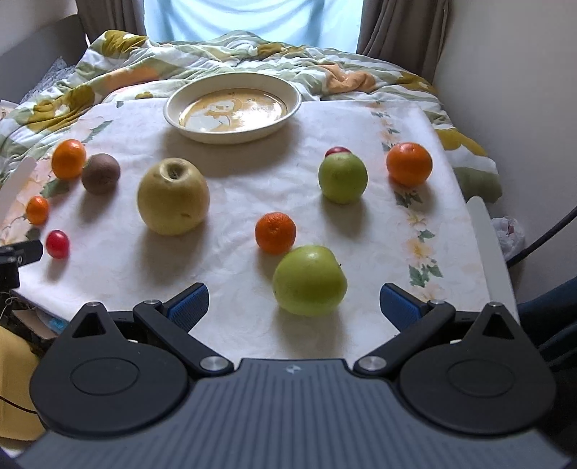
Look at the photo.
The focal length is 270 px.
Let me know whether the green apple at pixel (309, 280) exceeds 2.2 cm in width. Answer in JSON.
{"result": true}
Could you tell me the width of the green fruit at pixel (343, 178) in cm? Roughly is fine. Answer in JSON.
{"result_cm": 5}
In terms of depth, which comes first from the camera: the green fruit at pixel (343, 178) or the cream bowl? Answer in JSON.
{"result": "green fruit"}
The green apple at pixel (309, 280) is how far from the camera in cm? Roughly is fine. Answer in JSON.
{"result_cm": 18}
